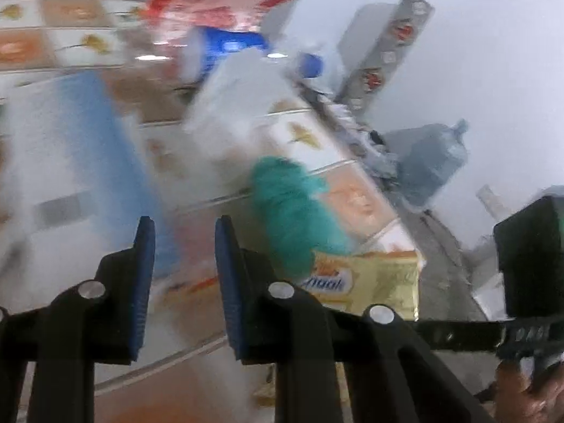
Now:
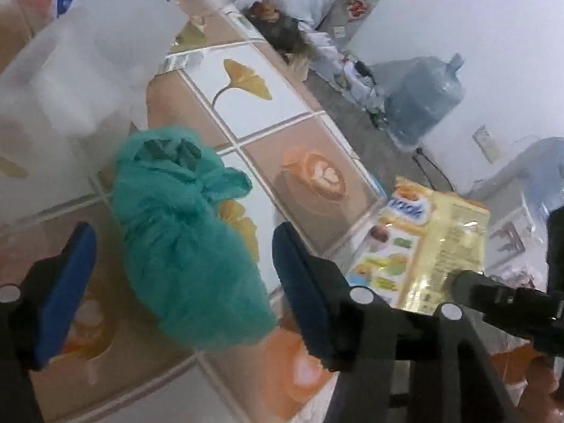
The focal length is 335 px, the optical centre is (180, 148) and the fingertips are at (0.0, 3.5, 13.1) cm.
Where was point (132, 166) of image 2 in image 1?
[271, 171]
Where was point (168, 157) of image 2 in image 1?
[293, 166]
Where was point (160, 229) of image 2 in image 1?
[294, 203]
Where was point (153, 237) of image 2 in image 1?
[290, 207]
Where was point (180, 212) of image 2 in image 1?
[305, 194]
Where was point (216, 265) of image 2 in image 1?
[327, 222]
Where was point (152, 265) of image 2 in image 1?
[291, 222]
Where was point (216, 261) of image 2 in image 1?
[327, 221]
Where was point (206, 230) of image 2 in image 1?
[317, 204]
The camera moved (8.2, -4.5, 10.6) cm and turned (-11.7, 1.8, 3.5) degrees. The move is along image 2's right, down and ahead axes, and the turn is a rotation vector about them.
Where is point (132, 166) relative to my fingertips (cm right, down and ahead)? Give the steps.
Match in image 1: (271, 171)
Lens distortion: small
With the camera's turn undone = (271, 171) rotated by (11.7, -1.8, -3.5) degrees = (260, 97)
Disparity in x = 260 - 132 = 128 px
Pixels from centre = 260 - 180 = 80 px
Depth = (focal length · move right - pixels from centre · move ahead) / disparity = (335 · 8.2 - 80 · 10.6) / 128 = (2747 - 848) / 128 = 1899 / 128 = 14.8 cm
Right of the camera = (x - centre x) · depth / focal length = (132 - 180) · 14.8 / 335 = -2.1 cm
Down from the camera = (y - centre y) · depth / focal length = (166 - 148) · 14.8 / 335 = 0.8 cm
Offset = (right, down, depth) - fingertips = (-2.1, 0.8, 14.8) - (0.0, 3.5, 13.1) = (-2.1, -2.7, 1.7) cm
Would the fingertips close on that exact spot? no
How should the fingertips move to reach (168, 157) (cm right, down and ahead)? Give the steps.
Match in image 1: (293, 166)
Lens distortion: too large to triangulate
Depth ≈ 14.1 cm
Right of the camera = (x - centre x) · depth / focal length = (168 - 180) · 14.1 / 335 = -0.5 cm
Down from the camera = (y - centre y) · depth / focal length = (157 - 148) · 14.1 / 335 = 0.4 cm
Offset = (right, down, depth) - fingertips = (-0.5, 0.4, 14.1) - (0.0, 3.5, 13.1) = (-0.5, -3.1, 1.0) cm
Would the fingertips close on that exact spot? no
